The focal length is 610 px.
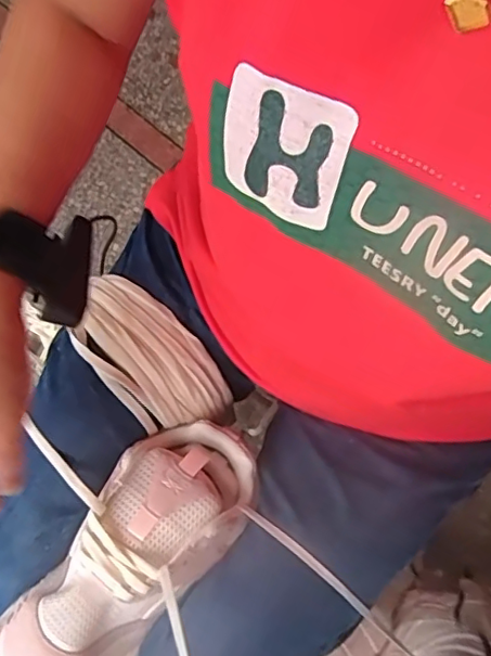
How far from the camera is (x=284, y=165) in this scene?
271 mm

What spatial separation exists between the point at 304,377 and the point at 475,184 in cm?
20.0

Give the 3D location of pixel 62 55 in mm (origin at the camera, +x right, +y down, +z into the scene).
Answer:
(-110, -161, 368)

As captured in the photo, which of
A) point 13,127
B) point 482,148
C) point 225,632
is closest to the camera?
point 482,148

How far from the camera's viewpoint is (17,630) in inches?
17.10

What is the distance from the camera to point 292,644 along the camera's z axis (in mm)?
441

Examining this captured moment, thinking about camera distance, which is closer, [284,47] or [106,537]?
[284,47]

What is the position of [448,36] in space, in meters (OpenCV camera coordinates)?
(0.061, -0.089, 0.208)

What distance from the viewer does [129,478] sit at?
1.504 feet

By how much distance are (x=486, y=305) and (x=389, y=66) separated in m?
0.10

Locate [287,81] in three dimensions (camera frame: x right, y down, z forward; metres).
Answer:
(0.015, -0.092, 0.245)

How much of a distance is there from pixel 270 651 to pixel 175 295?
0.917ft

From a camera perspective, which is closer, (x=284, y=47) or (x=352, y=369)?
(x=284, y=47)

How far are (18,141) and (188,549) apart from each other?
0.29m

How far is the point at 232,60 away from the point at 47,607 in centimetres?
38.4

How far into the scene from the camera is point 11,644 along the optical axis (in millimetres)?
436

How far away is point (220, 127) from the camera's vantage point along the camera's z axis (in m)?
0.28

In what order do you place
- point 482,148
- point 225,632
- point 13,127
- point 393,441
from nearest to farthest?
1. point 482,148
2. point 13,127
3. point 225,632
4. point 393,441

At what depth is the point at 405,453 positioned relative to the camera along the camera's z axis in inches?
18.55

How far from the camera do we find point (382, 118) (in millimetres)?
235

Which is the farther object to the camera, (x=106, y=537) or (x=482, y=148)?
(x=106, y=537)

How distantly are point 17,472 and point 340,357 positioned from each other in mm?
216

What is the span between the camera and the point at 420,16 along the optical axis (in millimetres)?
208
